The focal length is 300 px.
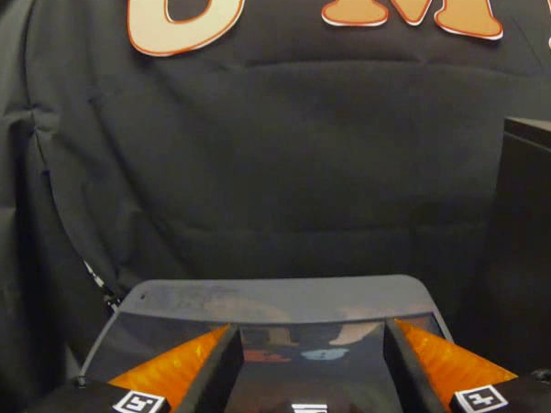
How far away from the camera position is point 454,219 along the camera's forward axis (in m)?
0.416

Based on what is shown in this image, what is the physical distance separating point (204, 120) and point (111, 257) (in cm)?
41.6

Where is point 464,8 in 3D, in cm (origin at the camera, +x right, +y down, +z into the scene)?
(26.8, -34.8, 27.0)

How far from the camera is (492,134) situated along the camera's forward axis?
1.149ft

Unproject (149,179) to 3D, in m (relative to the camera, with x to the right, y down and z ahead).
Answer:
(-0.221, -0.052, 0.481)

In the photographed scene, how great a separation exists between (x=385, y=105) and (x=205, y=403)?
41.6 cm

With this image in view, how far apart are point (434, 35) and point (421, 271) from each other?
1.470ft

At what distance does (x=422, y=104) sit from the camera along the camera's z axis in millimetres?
357

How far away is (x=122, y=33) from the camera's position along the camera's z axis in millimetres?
377

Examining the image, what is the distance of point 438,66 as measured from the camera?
32.7 cm

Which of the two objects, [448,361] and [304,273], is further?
[304,273]

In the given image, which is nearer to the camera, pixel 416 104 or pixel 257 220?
pixel 416 104

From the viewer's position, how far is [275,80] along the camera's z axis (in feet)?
1.245

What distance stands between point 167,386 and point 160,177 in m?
0.441

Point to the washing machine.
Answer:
(269, 295)

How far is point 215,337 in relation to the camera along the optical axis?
13.5cm

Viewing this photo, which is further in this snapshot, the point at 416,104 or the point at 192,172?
the point at 192,172

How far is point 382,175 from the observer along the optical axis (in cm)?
40.9
